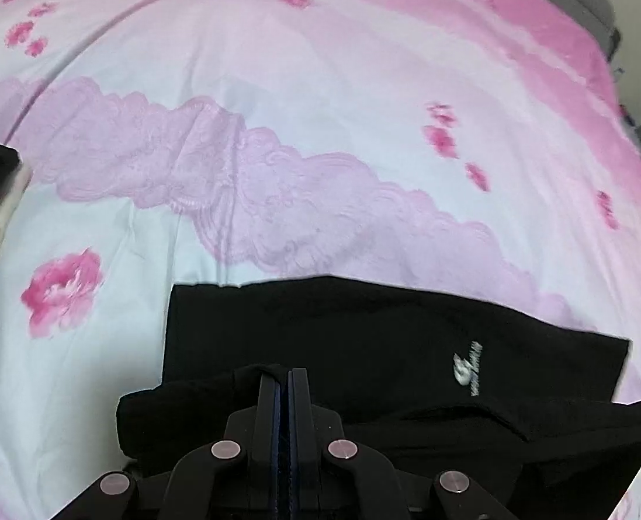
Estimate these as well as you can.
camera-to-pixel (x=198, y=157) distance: 28.2 centimeters
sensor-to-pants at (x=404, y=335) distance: 26.6 centimeters
